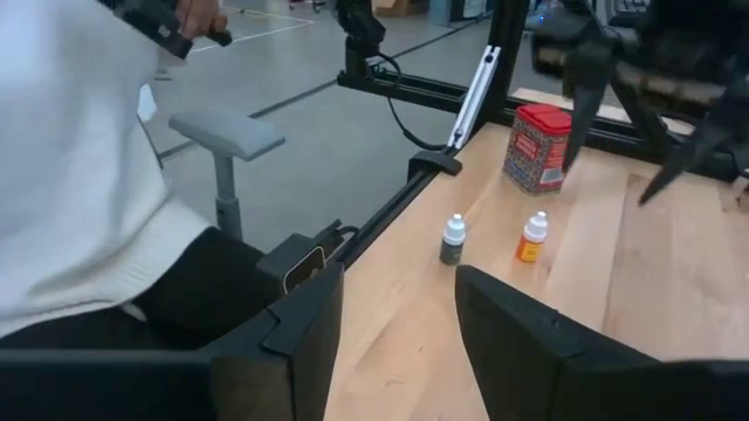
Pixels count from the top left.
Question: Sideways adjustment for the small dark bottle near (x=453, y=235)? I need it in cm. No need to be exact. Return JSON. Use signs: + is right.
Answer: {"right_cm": 6}

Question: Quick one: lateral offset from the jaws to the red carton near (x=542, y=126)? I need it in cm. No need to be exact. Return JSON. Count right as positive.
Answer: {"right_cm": 16}

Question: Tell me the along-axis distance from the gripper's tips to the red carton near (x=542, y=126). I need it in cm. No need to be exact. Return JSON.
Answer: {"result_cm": 30}

